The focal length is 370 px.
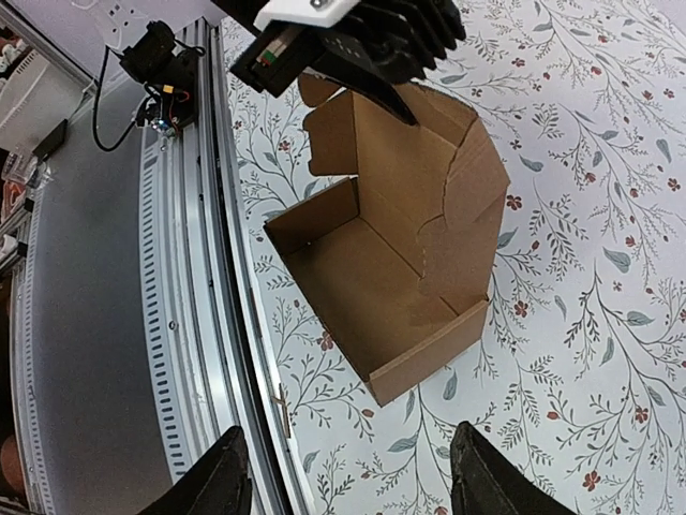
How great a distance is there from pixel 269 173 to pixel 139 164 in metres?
0.255

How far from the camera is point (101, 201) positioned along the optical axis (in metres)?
0.517

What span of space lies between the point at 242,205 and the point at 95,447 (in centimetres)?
40.5

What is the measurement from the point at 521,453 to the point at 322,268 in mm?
253

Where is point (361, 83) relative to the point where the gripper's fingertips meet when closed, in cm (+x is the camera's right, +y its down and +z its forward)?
(0.8, -14.2, 8.2)

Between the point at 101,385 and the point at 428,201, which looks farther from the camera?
the point at 101,385

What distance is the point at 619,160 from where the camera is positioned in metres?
0.308

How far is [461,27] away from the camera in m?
0.096

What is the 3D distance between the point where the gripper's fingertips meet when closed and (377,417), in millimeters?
239

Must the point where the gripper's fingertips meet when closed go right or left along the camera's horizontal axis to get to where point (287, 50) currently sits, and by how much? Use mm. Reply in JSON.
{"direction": "left", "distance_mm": 27}

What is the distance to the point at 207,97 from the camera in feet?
1.664

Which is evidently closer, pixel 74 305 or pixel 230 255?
pixel 230 255

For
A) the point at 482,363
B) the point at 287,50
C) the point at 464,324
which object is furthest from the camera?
the point at 482,363

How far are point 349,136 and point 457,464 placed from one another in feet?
0.829

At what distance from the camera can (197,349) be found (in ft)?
1.252

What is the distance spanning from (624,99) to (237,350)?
21.22 inches

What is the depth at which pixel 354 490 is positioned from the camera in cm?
29.4

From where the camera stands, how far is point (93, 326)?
0.442 meters

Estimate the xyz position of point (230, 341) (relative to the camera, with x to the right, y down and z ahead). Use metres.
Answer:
(-0.122, 0.092, 0.374)

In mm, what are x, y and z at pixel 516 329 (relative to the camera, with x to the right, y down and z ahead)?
(153, 66, 298)

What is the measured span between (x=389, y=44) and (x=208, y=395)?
37.9cm

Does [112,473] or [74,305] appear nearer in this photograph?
[112,473]

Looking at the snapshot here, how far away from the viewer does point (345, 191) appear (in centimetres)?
33.6

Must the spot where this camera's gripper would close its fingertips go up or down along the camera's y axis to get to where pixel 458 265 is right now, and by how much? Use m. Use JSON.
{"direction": "up", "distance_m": 0.047}

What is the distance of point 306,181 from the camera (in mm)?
405

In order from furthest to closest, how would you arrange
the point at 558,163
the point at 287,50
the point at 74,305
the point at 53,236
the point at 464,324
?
the point at 53,236
the point at 74,305
the point at 558,163
the point at 464,324
the point at 287,50

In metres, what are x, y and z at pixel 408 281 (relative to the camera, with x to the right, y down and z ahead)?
(0.056, 0.023, 0.317)
